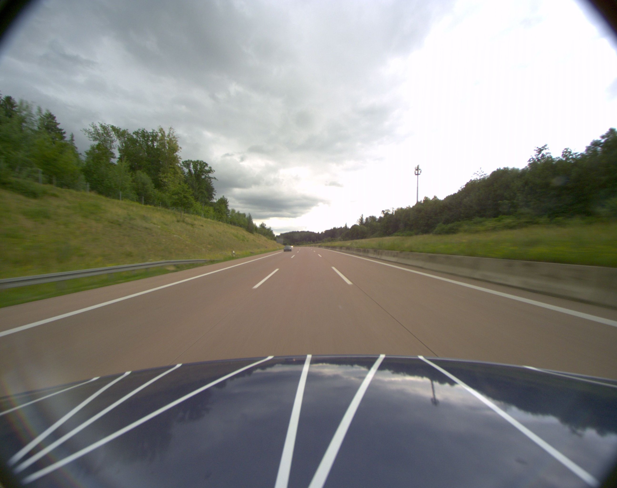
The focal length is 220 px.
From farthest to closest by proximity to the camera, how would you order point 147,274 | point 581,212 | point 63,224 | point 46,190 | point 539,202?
point 539,202, point 581,212, point 46,190, point 63,224, point 147,274

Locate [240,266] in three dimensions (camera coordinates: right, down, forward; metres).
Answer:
(-5.51, 1.61, 17.28)

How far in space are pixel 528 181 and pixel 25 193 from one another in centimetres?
6927

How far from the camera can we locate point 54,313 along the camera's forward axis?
5957mm

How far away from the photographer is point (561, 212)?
118 ft

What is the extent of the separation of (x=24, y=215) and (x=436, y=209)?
83.2m

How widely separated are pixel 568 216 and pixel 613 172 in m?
7.65

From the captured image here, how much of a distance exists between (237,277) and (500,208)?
58649mm

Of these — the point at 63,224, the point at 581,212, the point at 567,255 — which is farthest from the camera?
the point at 581,212

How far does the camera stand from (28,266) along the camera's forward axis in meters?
11.0

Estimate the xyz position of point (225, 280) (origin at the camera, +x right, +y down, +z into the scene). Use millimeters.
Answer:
(-4182, 1676, 10724)

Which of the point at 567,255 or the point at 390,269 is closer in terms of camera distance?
the point at 567,255

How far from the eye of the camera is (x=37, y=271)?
10674 millimetres

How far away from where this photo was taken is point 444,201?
66.7 m

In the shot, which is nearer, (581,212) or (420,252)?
(420,252)

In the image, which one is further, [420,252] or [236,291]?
[420,252]

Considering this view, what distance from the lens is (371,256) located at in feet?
70.2

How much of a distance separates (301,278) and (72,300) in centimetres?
833

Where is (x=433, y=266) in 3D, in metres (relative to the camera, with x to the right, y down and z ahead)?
(6.21, 1.03, 10.88)

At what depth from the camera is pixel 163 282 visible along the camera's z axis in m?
10.9

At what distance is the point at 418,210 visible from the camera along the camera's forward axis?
7926cm

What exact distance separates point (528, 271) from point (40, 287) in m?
15.6

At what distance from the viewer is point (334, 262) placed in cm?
1801
